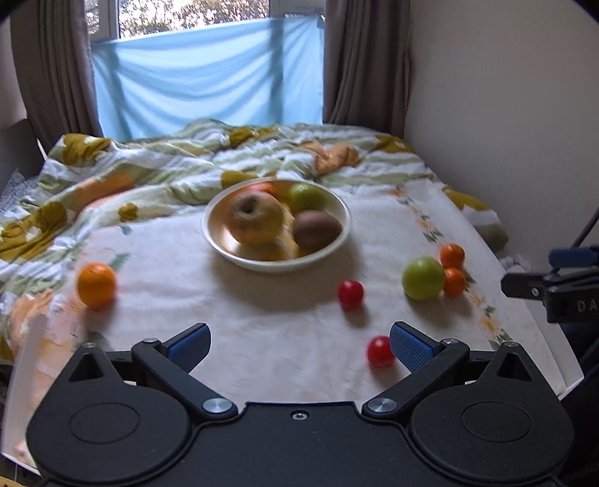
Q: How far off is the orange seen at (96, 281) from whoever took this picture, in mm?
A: 260
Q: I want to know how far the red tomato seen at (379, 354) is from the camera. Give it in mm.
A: 234
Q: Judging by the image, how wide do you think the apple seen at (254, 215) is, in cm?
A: 6.9
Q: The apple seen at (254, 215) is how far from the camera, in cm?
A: 31.2
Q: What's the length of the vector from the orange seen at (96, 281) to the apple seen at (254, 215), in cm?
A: 20.5
